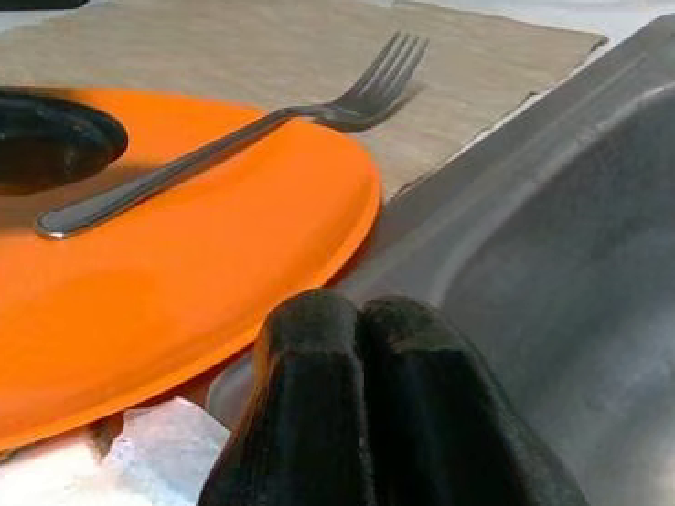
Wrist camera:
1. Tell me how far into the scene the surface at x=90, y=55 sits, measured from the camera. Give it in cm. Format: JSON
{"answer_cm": 42.8}
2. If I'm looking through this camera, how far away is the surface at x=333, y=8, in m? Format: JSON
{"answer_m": 0.485}
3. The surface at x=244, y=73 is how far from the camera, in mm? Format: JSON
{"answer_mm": 390}
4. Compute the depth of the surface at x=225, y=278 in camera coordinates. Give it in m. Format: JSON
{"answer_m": 0.226}
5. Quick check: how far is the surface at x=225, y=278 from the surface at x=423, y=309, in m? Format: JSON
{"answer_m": 0.138}
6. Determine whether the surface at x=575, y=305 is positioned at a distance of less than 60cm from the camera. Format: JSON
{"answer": true}
